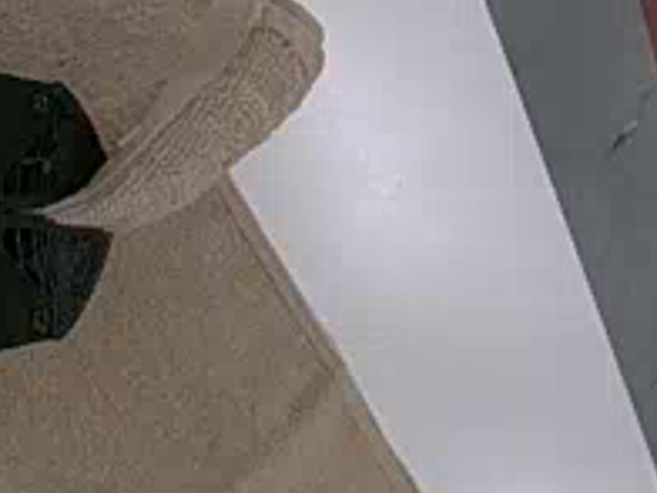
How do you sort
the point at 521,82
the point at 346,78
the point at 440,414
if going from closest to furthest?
the point at 346,78 < the point at 440,414 < the point at 521,82

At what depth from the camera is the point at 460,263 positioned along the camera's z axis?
46.1cm

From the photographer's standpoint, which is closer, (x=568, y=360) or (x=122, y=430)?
(x=122, y=430)

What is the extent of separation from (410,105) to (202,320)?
0.564 feet

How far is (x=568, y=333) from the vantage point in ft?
1.791

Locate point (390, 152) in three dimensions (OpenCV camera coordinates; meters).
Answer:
(0.036, -0.054, 0.411)

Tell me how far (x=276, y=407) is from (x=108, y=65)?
0.187 m

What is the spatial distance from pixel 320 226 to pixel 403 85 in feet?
0.317

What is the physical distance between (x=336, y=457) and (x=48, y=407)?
165mm

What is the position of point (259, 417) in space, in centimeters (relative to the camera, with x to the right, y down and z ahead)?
(-3.4, 8.6, 37.3)

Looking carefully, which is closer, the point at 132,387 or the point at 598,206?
the point at 132,387

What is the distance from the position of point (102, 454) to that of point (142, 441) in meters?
0.019

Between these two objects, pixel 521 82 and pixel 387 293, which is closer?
pixel 387 293

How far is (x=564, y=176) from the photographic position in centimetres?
193.0

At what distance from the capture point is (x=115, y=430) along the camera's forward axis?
327mm

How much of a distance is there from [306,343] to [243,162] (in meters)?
0.102

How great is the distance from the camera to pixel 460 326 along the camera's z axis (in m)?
0.469

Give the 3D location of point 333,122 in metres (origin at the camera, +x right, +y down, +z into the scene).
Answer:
(0.003, -0.066, 0.384)

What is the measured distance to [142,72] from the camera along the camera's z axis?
315 millimetres

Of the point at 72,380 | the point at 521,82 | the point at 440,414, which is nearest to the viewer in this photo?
the point at 72,380

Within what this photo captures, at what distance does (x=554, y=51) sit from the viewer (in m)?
1.830

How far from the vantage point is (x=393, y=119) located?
40.9 centimetres

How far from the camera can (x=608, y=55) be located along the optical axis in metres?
1.990
